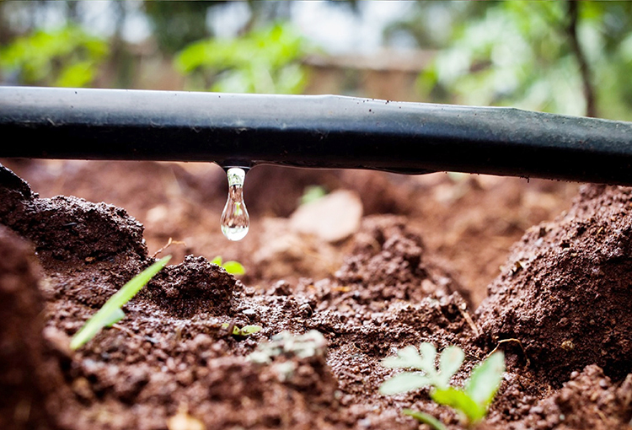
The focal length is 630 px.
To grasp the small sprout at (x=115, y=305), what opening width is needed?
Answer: 4 millimetres
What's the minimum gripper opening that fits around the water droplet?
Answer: 5 millimetres
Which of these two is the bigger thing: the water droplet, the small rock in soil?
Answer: The small rock in soil
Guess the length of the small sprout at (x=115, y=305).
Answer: 24 millimetres
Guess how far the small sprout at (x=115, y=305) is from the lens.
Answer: 113 millimetres
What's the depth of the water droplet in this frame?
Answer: 141 millimetres
